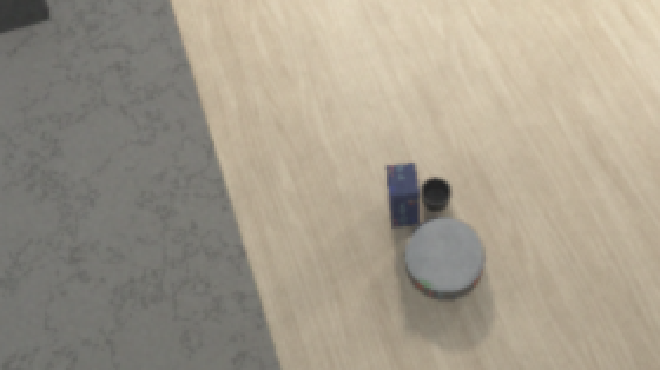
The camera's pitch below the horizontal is 61°.
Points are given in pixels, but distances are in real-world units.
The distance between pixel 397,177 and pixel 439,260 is 4 inches.
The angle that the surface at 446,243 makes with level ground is 0°.
